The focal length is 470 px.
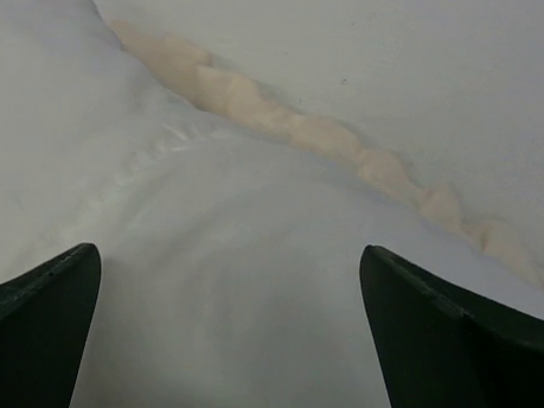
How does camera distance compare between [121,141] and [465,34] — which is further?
[465,34]

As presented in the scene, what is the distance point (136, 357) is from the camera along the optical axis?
5.91 inches

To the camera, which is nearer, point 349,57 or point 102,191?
point 102,191

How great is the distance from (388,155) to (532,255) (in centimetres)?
11.8

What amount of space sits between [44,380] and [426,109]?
0.34 meters

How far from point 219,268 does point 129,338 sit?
0.04 m

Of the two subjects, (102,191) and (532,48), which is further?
(532,48)

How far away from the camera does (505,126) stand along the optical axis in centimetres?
36.8

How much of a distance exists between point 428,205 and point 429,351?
0.25m

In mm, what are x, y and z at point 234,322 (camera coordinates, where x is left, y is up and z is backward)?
(13, -40, -158)

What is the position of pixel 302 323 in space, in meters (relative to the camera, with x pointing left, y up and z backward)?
(-0.010, -0.041, -0.164)

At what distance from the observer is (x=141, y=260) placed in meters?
0.16

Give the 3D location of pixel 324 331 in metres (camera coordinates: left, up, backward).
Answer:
(-0.018, -0.044, -0.164)

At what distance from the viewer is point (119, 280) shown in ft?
0.51

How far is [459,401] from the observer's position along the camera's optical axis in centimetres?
8.7

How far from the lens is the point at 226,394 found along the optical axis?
5.90 inches

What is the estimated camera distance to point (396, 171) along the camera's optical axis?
349 millimetres

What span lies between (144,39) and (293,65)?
0.13 meters

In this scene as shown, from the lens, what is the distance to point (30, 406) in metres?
0.10

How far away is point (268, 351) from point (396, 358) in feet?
0.17

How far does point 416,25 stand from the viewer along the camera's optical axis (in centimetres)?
39.0
